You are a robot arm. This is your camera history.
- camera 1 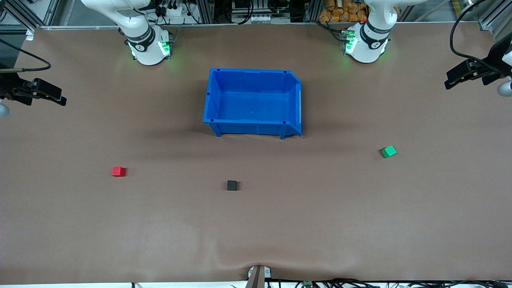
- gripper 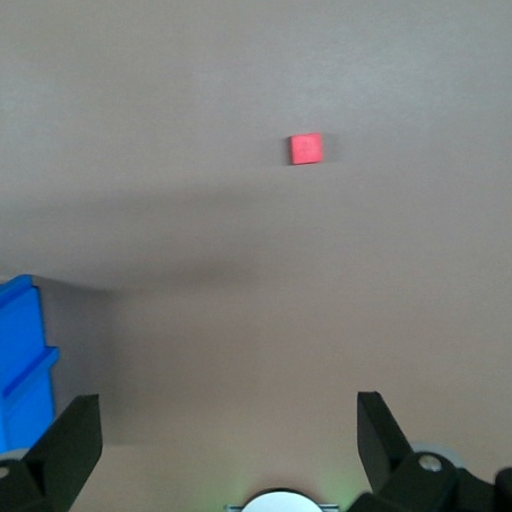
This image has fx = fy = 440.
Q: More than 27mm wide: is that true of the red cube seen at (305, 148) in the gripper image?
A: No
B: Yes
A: B
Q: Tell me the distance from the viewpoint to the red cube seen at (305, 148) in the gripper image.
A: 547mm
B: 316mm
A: A
